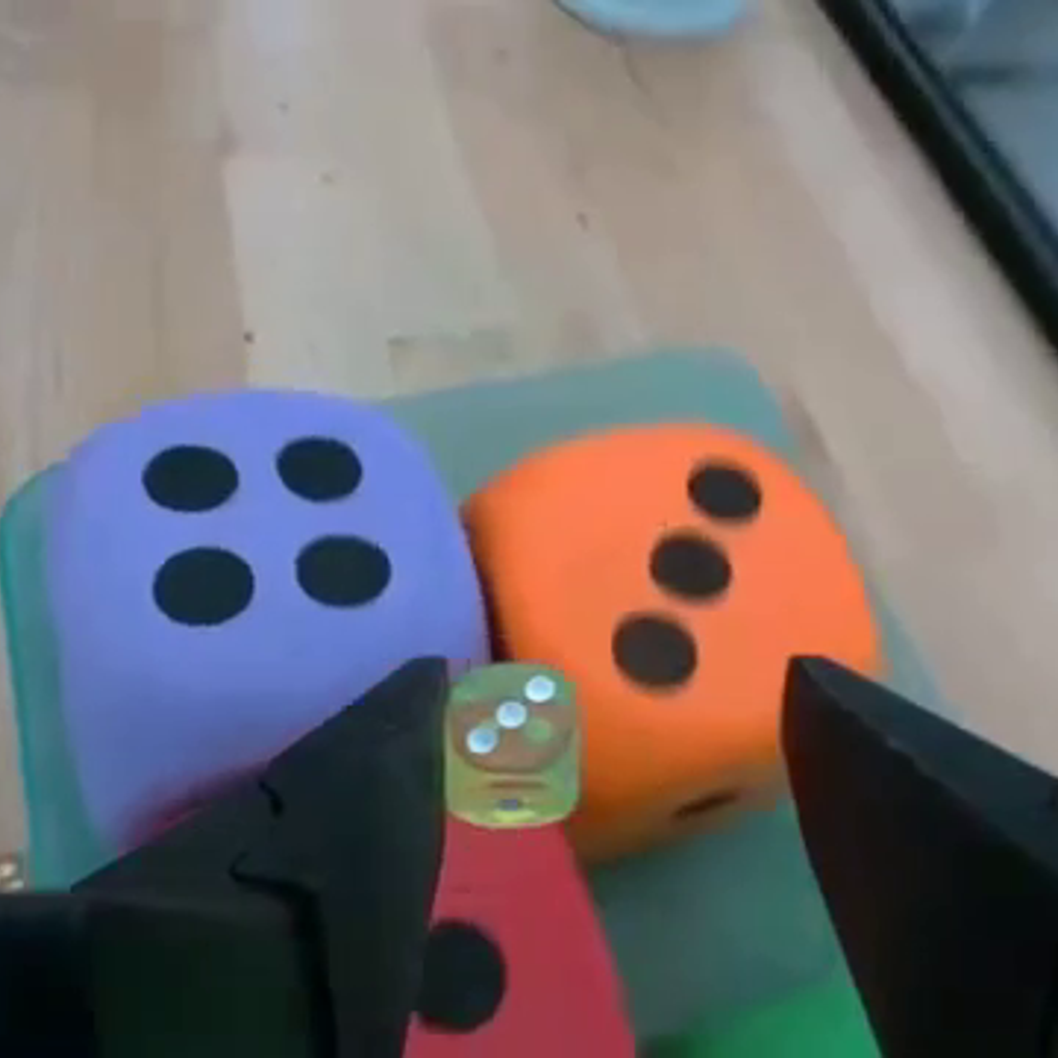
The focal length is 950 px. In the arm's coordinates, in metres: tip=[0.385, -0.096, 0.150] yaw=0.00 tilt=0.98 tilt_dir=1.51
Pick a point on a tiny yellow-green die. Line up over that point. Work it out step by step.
Tiny yellow-green die: pixel (515, 747)
Spot straight below the gripper: (545, 863)
Gap right in the picture ≈ -0.011 m
Gap up in the picture ≈ -0.006 m (as if seen from straight overhead; perspective puts the point's pixel above the landing spot)
Picture right, in the arm's axes = (cos(yaw), sin(yaw)) = (cos(0.00), sin(0.00)) = (1.000, 0.000)
Picture up, in the arm's axes = (-sin(yaw), cos(yaw)) = (0.000, 1.000)
Move = gap right * picture right + gap up * picture up = -0.011 * (1.000, 0.000) + (-0.006) * (0.000, 1.000) = (-0.011, -0.006) m
New position = tip + move = (0.385, -0.096) + (-0.011, -0.006) = (0.374, -0.102) m
Length of the move = sqrt((-0.011)^2 + (-0.006)^2) = 0.013 m
Lined up already (within 0.02 m)? 0.013 < 0.02, so yes
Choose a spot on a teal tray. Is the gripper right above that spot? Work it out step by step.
Teal tray: pixel (709, 398)
Spot straight below the gripper: (545, 863)
Gap right in the picture ≈ 0.043 m
Gap up in the picture ≈ 0.120 m
Picture right, in the arm's axes = (cos(yaw), sin(yaw)) = (cos(0.00), sin(0.00)) = (1.000, 0.000)
Picture up, in the arm's axes = (-sin(yaw), cos(yaw)) = (0.000, 1.000)
Move = gap right * picture right + gap up * picture up = 0.043 * (1.000, 0.000) + 0.120 * (0.000, 1.000) = (0.043, 0.120) m
New position = tip + move = (0.385, -0.096) + (0.043, 0.120) = (0.428, 0.024) m
Length of the move = sqrt(0.043^2 + 0.120^2) = 0.127 m
Lined up (within 0.02 m)? 0.127 >= 0.02, so no
